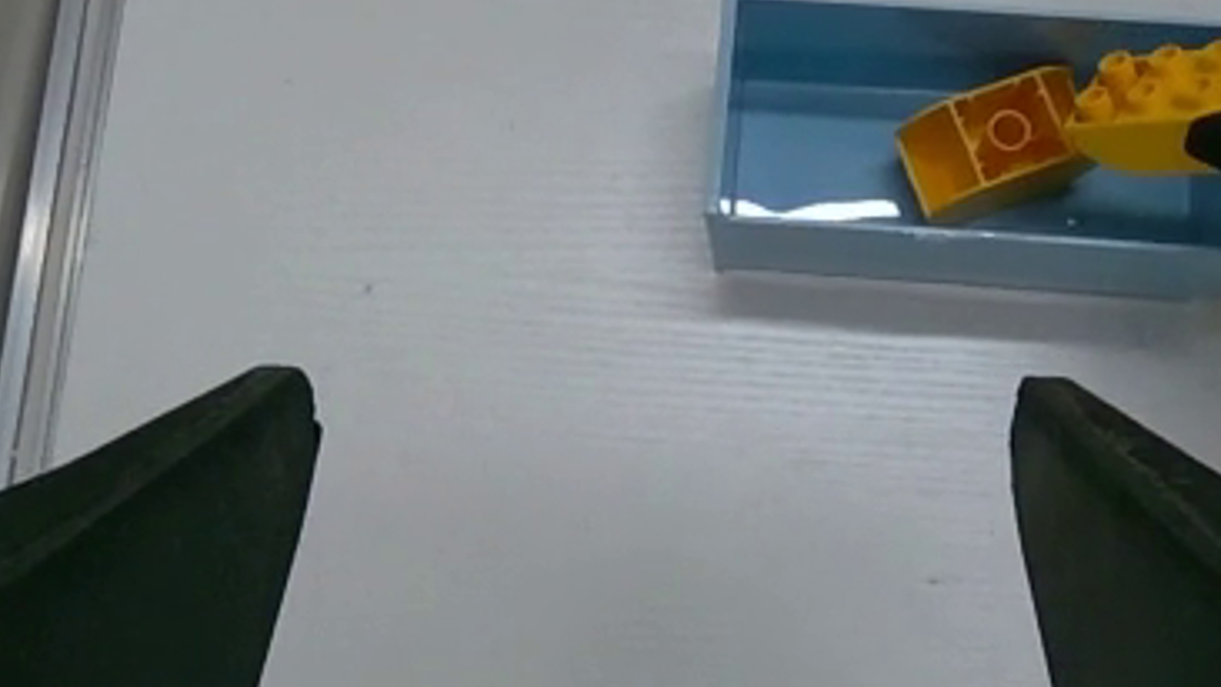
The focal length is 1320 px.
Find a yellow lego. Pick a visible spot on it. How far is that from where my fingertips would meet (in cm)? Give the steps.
Where the fingertips would meet: at (654, 404), depth ≈ 14.9 cm
Yellow lego: at (1029, 125), depth ≈ 42.5 cm
Forward = object depth − fingertip depth = 42.5 − 14.9 = 27.6 cm
Right of the fingertips ≈ 11.1 cm
Down from the fingertips ≈ -5.9 cm
Straight-line distance = √(forward² + right² + down²) = √(27.6² + 11.1² + (-5.9)²) = 30.3 cm
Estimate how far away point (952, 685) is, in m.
0.426
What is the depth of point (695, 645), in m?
0.432
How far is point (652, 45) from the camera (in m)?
0.482
